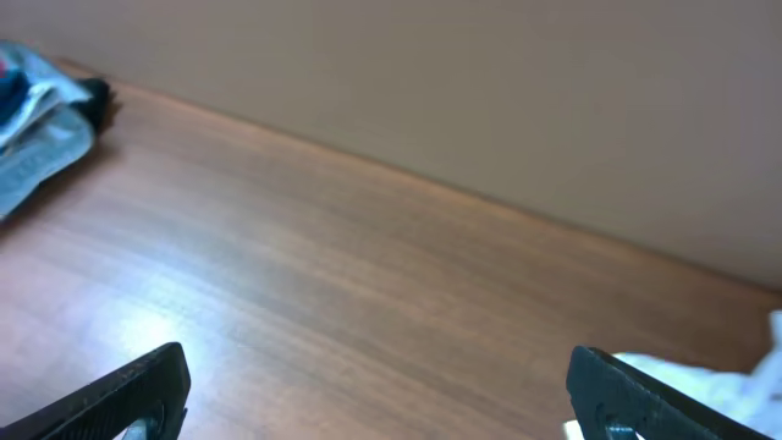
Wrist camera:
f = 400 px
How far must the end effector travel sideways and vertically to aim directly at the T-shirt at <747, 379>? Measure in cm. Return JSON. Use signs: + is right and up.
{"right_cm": 32.3, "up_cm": -20.7}
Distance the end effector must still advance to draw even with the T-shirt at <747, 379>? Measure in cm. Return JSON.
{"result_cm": 19.3}
